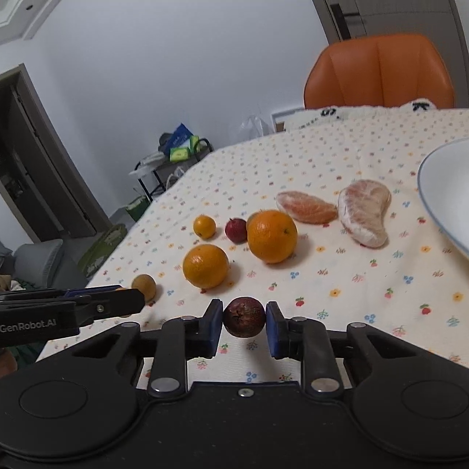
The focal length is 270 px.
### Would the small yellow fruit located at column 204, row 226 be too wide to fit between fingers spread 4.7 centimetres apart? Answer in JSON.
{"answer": false}

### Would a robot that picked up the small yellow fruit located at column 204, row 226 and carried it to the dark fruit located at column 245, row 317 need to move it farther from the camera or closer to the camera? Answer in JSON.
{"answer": "closer"}

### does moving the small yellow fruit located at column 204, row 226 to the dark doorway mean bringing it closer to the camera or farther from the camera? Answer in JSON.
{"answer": "farther"}

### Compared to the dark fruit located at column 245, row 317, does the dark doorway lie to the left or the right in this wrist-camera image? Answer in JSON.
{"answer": "left"}

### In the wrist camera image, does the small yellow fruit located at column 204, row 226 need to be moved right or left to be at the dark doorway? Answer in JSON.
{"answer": "left"}

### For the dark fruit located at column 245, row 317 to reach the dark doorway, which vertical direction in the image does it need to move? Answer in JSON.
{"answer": "up"}

